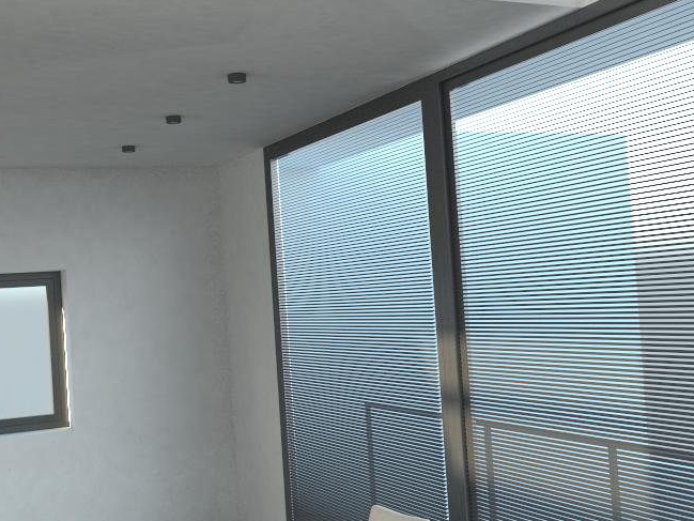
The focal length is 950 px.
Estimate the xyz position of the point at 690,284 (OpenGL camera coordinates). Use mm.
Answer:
(1098, -76, -3128)

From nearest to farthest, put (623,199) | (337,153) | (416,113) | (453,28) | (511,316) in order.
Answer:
(623,199)
(453,28)
(511,316)
(416,113)
(337,153)

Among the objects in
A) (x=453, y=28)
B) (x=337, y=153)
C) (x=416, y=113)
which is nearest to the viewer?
(x=453, y=28)

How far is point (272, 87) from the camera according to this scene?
14.5ft

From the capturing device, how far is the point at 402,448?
4.76 metres

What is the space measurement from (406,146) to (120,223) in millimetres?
2736

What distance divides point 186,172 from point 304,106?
7.04 feet

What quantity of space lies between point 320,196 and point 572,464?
2.39 meters

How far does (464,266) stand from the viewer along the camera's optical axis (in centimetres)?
428

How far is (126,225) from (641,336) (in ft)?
13.7

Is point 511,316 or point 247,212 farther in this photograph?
point 247,212

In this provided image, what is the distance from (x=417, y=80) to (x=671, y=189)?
5.25ft

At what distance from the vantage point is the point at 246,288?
6530 mm

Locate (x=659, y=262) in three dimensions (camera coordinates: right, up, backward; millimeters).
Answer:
(1038, -8, -3244)

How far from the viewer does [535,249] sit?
12.6ft

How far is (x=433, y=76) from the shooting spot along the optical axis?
4.39 m

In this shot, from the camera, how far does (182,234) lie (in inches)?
268

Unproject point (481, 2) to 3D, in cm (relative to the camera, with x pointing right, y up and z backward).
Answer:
(47, 90, -336)

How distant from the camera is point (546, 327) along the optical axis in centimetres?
376

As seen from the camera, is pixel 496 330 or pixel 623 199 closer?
pixel 623 199

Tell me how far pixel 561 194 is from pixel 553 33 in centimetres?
61

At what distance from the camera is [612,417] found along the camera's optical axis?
138 inches

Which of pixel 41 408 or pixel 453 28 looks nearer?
pixel 453 28
